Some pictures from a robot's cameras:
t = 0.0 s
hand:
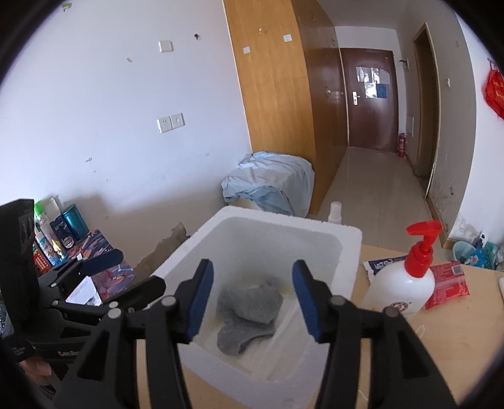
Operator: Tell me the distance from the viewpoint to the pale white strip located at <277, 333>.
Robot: Depth: 21.1 cm.
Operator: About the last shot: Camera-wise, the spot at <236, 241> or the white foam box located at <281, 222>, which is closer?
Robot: That would be the white foam box located at <281, 222>.
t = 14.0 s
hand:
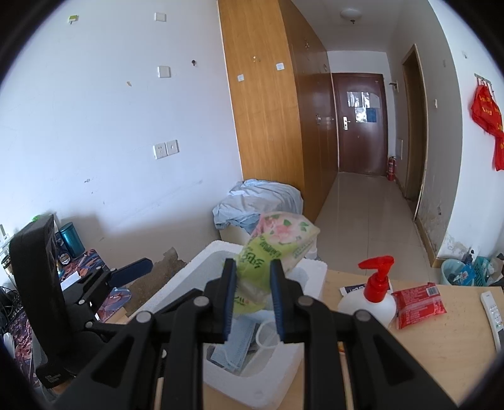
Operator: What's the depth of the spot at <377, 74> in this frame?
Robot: Maybe 227.9 cm.
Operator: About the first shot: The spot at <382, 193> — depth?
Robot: Somewhere near 181.6 cm.
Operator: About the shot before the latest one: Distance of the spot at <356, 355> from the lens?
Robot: Approximately 4.5 cm.
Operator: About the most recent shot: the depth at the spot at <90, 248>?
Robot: Its depth is about 70.9 cm.
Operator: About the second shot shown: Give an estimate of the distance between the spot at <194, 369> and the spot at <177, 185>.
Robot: Around 125.3 cm.
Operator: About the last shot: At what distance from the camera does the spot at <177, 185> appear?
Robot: About 118.2 cm.
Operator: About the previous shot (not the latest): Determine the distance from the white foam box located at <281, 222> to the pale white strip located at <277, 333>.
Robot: It comes to 14.4 cm.
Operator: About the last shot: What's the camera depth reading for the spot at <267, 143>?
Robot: The depth is 152.9 cm.
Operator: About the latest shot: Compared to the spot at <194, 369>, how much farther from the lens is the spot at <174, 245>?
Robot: About 116.7 cm further away.
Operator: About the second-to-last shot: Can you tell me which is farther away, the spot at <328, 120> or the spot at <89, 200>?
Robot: The spot at <328, 120>, by depth.
